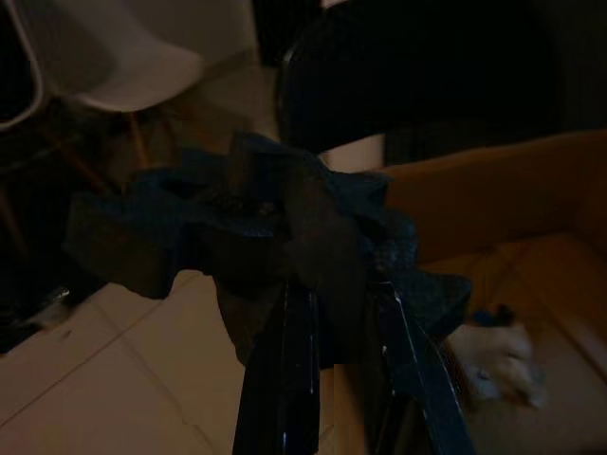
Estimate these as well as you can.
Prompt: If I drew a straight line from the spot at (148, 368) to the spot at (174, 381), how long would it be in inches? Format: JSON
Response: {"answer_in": 3}

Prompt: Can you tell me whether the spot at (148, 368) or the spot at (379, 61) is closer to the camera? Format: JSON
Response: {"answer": "spot at (379, 61)"}

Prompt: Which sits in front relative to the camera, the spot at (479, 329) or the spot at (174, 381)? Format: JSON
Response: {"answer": "spot at (479, 329)"}

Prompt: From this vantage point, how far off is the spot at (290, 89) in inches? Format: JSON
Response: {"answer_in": 19}

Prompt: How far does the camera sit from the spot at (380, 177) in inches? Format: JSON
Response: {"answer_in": 6}

